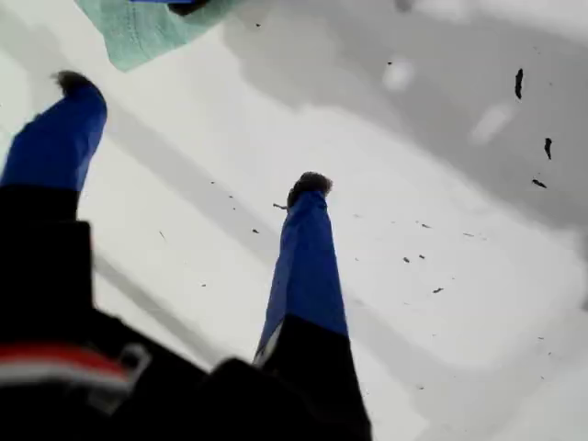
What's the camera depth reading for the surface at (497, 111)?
Roughly 174 mm from the viewpoint.
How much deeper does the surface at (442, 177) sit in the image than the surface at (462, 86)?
The surface at (442, 177) is farther by 28 mm.
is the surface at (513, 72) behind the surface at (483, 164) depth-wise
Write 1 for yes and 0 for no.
0
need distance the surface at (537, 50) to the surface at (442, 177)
approx 62 mm
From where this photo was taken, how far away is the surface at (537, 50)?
Maybe 156 mm.
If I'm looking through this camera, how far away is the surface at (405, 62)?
174 mm.
